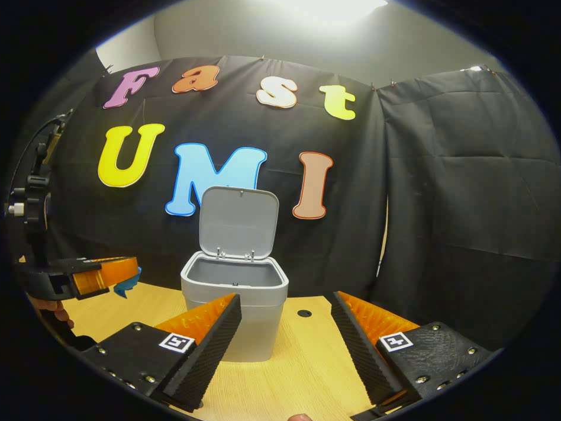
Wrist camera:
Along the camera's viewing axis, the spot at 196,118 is 23.7 inches out.
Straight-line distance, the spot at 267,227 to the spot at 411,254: 23.1 inches.
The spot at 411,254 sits 23.5 inches from the camera.
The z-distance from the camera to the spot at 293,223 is 29.0 inches.
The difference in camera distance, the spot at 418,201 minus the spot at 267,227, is 4.5 inches.
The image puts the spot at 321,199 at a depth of 29.7 inches.
